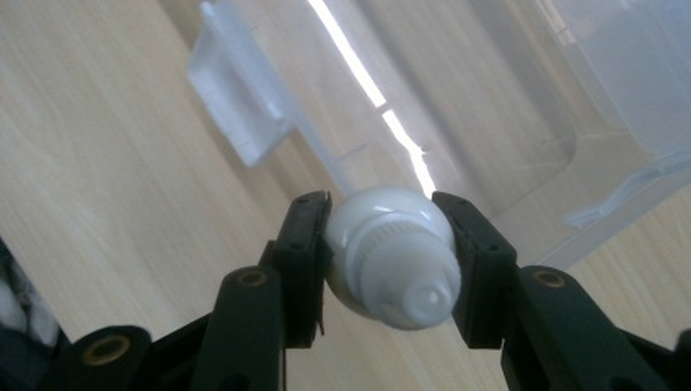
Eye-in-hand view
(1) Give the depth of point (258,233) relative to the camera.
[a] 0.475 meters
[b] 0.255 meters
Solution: [b]
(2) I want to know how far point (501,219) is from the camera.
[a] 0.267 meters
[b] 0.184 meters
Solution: [a]
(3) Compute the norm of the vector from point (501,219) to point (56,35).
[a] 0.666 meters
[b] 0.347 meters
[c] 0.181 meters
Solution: [b]
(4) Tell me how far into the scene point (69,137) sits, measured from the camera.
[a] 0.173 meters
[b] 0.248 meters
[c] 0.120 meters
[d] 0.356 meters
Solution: [b]
